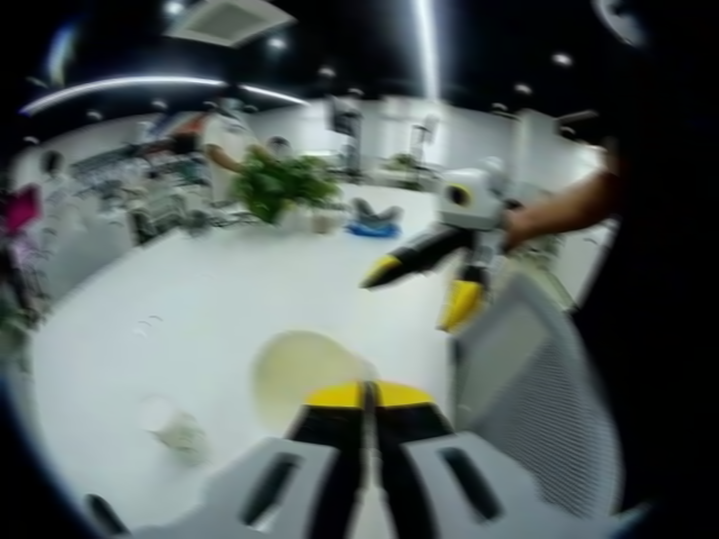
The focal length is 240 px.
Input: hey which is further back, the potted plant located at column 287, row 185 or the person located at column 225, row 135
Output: the person
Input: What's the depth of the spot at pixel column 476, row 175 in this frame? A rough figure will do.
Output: 9in
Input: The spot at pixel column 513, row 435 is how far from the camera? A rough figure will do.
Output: 7in
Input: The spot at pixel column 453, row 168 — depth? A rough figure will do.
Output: 196in
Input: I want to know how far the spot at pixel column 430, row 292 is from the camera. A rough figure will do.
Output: 21in
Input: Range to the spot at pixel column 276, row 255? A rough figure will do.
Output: 26in
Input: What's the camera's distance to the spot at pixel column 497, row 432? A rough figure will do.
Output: 8in
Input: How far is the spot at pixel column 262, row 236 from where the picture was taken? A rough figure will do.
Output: 32in
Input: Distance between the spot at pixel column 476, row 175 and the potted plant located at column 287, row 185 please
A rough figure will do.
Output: 25in
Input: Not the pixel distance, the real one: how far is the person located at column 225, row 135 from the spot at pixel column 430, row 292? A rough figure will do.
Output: 64in
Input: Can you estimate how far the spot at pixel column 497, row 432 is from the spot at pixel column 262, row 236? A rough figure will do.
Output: 34in
